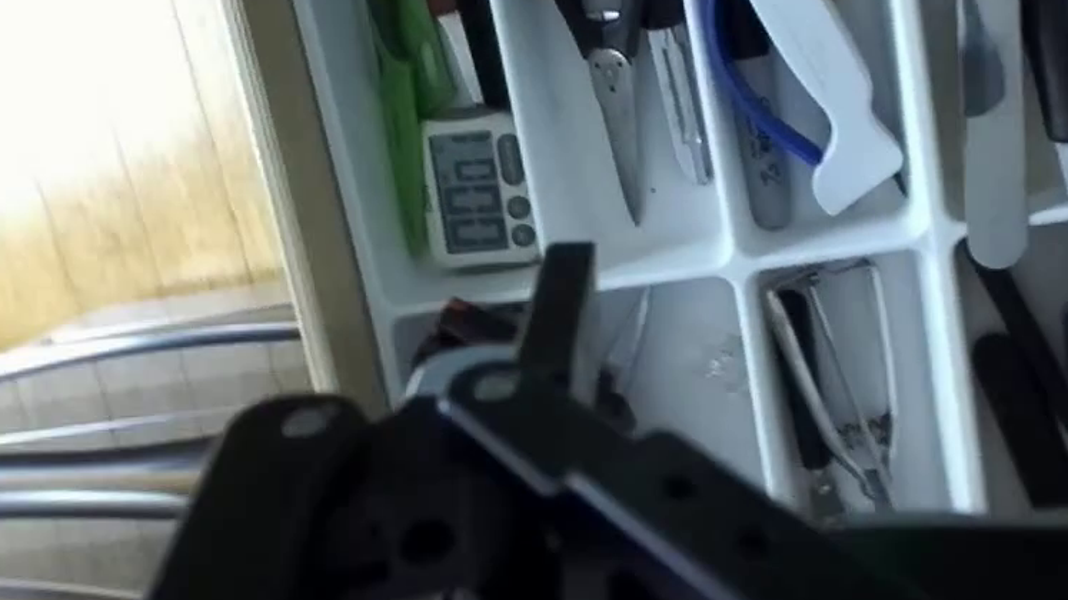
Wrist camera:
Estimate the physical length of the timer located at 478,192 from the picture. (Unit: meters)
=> 0.084 m
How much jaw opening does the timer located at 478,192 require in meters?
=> 0.056 m
